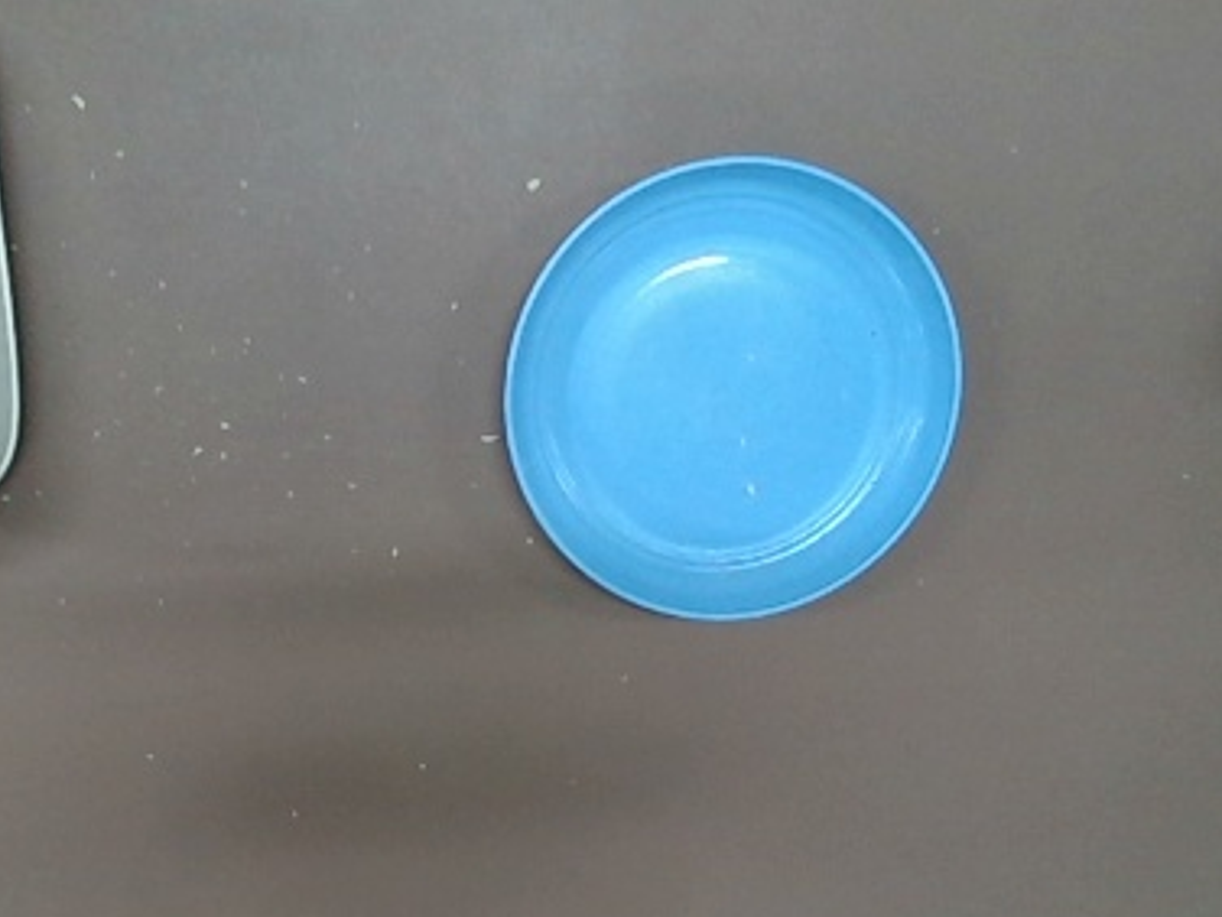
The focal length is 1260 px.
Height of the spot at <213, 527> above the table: 0.0 cm
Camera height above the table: 57.5 cm
